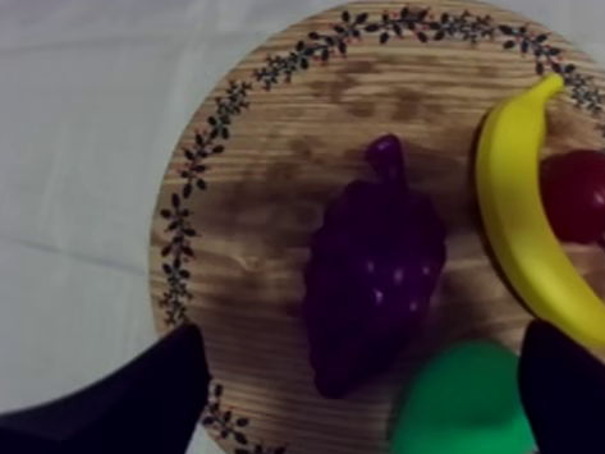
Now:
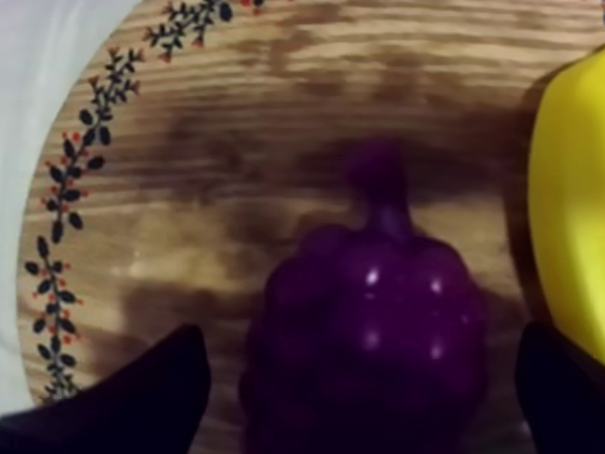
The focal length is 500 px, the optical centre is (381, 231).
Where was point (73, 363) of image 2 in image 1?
[188, 276]
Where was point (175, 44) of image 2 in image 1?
[272, 80]
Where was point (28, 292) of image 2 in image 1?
[161, 229]
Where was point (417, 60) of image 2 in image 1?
[418, 96]
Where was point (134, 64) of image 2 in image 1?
[246, 91]
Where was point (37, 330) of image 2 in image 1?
[164, 254]
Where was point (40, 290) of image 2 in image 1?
[170, 228]
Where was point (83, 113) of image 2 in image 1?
[210, 118]
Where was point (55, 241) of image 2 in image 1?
[185, 196]
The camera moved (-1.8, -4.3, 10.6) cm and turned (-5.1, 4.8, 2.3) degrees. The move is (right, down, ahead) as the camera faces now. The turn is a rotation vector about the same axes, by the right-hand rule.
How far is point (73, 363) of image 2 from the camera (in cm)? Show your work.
Same point in image 1: (188, 276)
Lens distortion: too large to triangulate
Depth by eye ≈ 15.6 cm
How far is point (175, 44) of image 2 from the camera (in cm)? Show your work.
Same point in image 1: (272, 80)
Lens distortion: too large to triangulate
Depth by eye ≈ 15.5 cm
